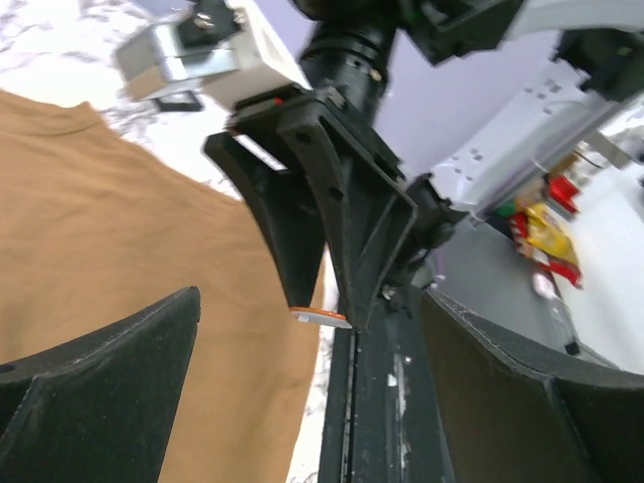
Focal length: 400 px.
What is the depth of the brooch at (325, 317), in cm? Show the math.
Physical span ~ 3.7 cm
Opposite edges: (290, 311), (349, 322)
Apparent span = sqrt((349 - 290)**2 + (322 - 311)**2) = 60 px
Distance = focal length * physical span / apparent span = 400 * 3.7 / 60 = 24.7 cm
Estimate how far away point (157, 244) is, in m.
0.401
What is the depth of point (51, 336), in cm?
29.8
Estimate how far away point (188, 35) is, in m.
0.157
